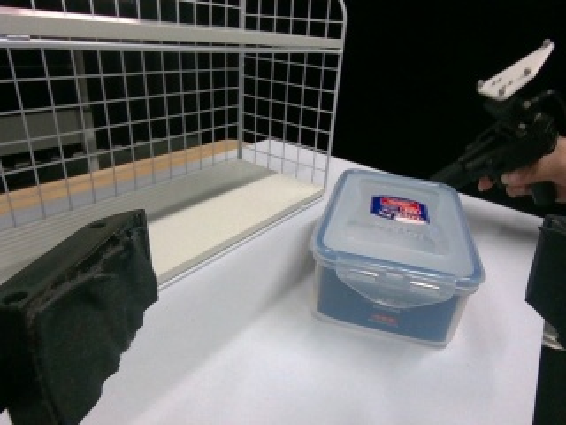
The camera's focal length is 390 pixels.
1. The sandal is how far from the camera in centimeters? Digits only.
Not in frame.
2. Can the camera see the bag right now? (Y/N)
N.
